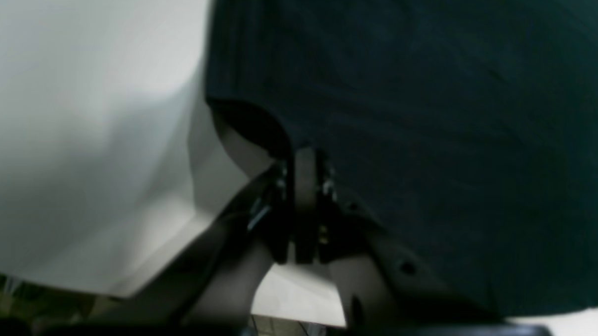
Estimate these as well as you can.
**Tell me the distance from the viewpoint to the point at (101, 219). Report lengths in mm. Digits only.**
164

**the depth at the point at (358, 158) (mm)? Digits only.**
188

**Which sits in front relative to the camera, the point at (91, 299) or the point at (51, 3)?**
point at (91, 299)

